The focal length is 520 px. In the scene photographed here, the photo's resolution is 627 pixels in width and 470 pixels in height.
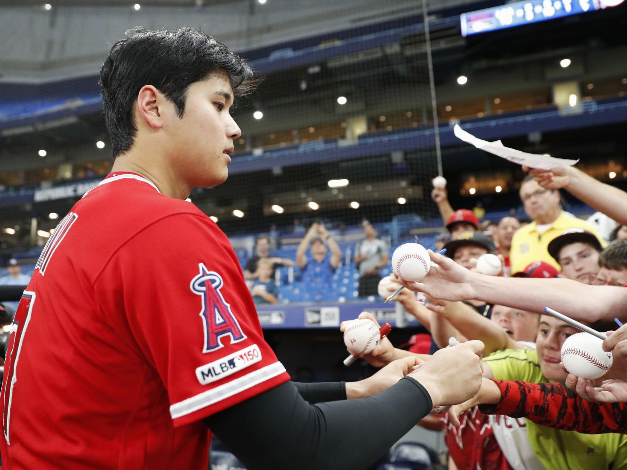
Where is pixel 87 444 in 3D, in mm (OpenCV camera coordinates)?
(-363, 337, 833)

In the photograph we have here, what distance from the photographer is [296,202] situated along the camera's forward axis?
14316mm

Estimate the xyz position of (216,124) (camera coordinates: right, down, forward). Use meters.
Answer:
(-0.20, -0.23, 1.08)

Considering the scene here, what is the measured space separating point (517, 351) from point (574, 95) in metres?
13.5

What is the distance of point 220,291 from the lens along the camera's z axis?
79cm

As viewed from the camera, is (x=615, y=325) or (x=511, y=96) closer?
(x=615, y=325)

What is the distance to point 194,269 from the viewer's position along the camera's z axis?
2.56ft

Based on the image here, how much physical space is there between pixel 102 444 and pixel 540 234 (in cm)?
353

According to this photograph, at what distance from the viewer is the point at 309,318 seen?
7165mm

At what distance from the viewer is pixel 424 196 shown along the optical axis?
11336mm

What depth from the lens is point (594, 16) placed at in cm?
1215

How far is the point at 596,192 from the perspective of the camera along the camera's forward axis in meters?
2.05

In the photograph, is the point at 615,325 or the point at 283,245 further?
the point at 283,245

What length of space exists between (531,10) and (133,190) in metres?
13.0

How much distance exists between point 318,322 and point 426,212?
4.56m

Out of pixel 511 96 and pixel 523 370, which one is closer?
pixel 523 370

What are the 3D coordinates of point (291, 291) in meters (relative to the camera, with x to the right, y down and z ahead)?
(-0.39, 0.97, 8.97)

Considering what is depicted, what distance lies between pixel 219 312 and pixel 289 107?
598 inches

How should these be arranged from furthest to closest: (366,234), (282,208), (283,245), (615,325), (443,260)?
(282,208)
(283,245)
(366,234)
(615,325)
(443,260)

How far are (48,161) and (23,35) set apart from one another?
15.3 ft

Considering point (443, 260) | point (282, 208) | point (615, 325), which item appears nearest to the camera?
point (443, 260)

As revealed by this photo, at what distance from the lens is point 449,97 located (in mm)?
14970

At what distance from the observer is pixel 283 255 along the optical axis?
10.9m
